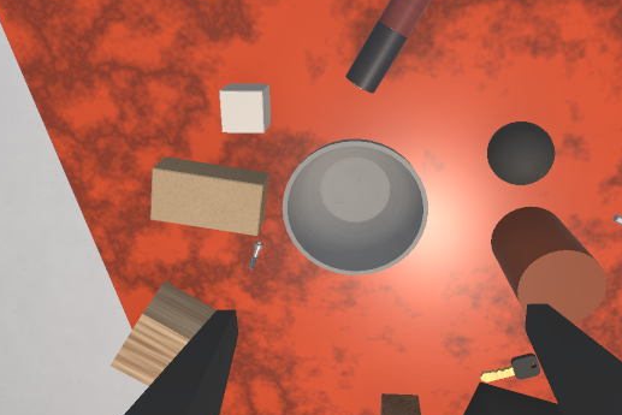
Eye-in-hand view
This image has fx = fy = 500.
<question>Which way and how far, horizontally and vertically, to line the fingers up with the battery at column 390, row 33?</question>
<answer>1.7 centimetres right and 7.3 centimetres up to line up with the battery at column 390, row 33.</answer>
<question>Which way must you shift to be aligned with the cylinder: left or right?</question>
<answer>Right!</answer>
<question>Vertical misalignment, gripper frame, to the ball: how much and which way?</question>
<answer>That's 0.6 centimetres up, gripper frame.</answer>
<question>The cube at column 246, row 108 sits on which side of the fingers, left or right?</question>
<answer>Left, that's it.</answer>
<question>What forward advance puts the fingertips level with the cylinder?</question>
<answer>12.8 centimetres in the pointing direction.</answer>
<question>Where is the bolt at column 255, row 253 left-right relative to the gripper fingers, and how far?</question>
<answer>Maybe 7.3 centimetres left.</answer>
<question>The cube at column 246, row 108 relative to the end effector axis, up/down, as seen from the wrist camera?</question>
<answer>Shift 2.8 centimetres up to line up.</answer>
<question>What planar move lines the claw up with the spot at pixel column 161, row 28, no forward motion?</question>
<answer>Slide 12.6 centimetres left and 7.4 centimetres up.</answer>
